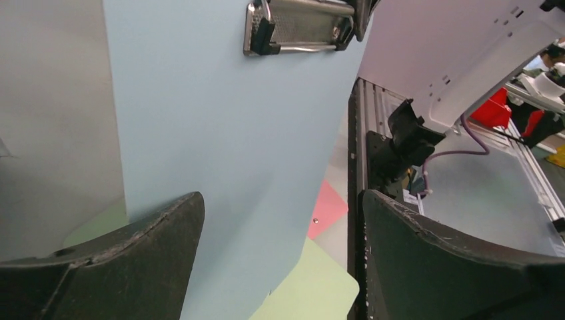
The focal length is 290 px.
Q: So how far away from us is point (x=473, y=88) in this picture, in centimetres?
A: ~39.7 cm
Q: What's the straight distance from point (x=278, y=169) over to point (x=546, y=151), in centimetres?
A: ~314.1 cm
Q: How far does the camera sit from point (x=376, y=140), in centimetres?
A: ~61.2 cm
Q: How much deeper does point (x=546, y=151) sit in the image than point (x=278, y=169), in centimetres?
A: ~220.1 cm
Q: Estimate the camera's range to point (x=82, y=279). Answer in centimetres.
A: ~6.1 cm
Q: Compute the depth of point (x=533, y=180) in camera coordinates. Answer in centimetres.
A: ~75.9 cm
